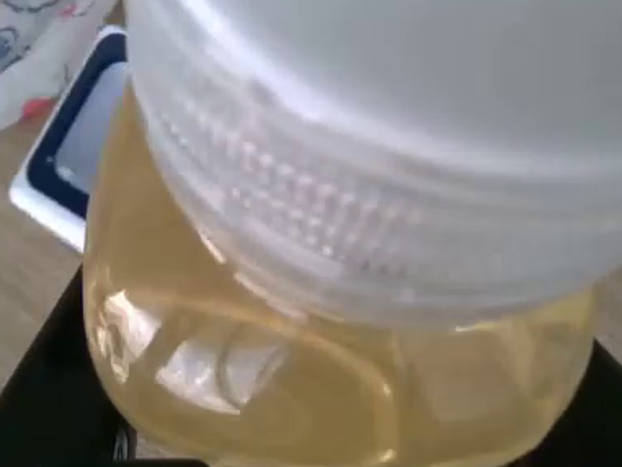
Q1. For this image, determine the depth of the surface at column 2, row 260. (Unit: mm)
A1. 297 millimetres

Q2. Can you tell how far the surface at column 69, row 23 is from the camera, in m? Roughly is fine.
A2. 0.34 metres

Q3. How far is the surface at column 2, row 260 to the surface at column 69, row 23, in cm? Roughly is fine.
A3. 17 centimetres

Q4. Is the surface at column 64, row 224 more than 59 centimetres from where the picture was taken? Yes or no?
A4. no

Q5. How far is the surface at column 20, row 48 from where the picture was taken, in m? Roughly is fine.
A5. 0.34 metres

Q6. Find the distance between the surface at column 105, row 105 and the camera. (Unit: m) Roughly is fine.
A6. 0.25 metres

